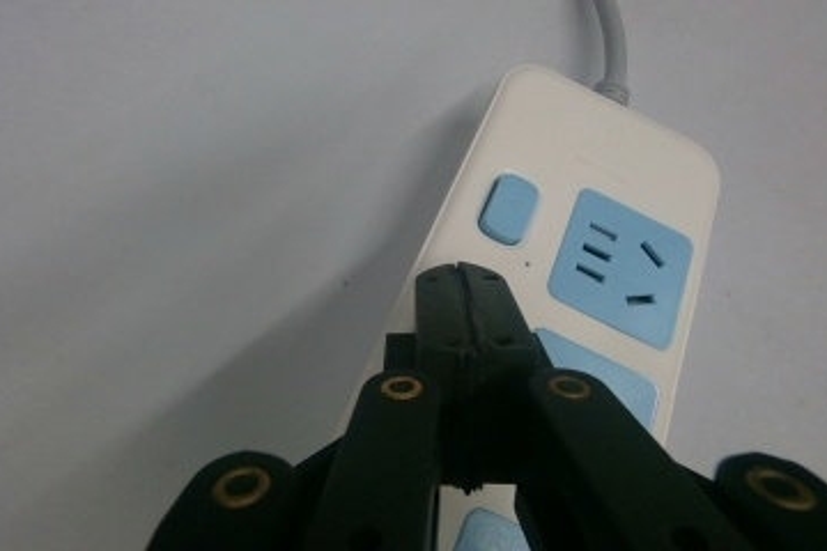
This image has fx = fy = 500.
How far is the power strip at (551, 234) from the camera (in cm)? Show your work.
True size ≈ 7.0 cm
Endpoints: (448, 194), (696, 292)
Size in the image = √((696 - 448)² + (292 - 194)²) = 267 px
Distance from the camera = focal length · true size / size in the image = 500 · 7.0 / 267 = 13.1 cm
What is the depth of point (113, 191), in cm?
13.9
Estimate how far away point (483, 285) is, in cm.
9.1
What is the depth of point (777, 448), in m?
0.153
